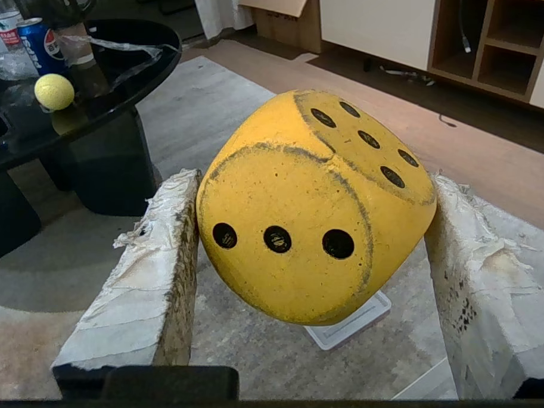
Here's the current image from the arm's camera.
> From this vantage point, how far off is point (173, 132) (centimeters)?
149.2cm
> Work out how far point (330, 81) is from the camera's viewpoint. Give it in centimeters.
166.8cm
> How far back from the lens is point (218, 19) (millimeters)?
2081mm
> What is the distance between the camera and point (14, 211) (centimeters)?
105.1cm
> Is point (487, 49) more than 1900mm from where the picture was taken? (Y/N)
N
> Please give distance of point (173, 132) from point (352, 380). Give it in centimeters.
112.7cm
